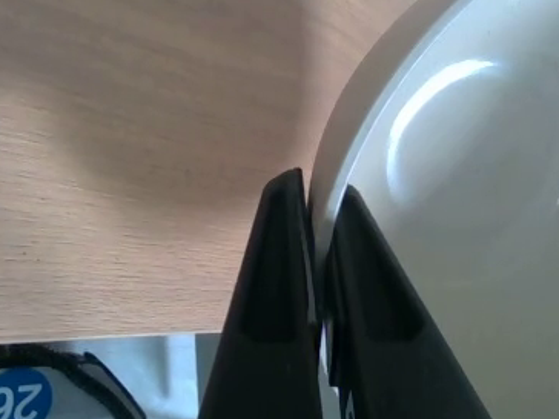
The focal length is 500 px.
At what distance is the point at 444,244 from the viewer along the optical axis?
0.496 ft

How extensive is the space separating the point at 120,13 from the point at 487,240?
12.8cm

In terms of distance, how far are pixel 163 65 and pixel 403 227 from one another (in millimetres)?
87

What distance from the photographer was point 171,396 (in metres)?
1.047

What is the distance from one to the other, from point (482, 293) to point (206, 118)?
0.104 metres

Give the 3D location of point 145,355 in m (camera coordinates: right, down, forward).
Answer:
(-0.270, 0.293, 0.994)

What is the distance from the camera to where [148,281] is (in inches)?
6.26

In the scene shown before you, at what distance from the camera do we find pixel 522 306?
153mm

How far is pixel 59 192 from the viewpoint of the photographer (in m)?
0.135

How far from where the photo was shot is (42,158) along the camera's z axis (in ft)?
0.430

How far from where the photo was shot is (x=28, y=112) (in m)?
0.127

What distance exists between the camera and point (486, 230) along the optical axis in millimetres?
154

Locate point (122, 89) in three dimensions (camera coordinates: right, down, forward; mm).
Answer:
(-45, -35, 144)

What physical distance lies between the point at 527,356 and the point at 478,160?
60 millimetres

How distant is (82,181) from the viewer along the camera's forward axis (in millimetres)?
139

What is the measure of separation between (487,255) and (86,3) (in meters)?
0.137

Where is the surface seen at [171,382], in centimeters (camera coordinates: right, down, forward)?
(-22.8, 36.6, 104.4)

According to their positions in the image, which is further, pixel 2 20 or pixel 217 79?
pixel 217 79

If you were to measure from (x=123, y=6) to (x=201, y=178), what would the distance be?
5.7 centimetres
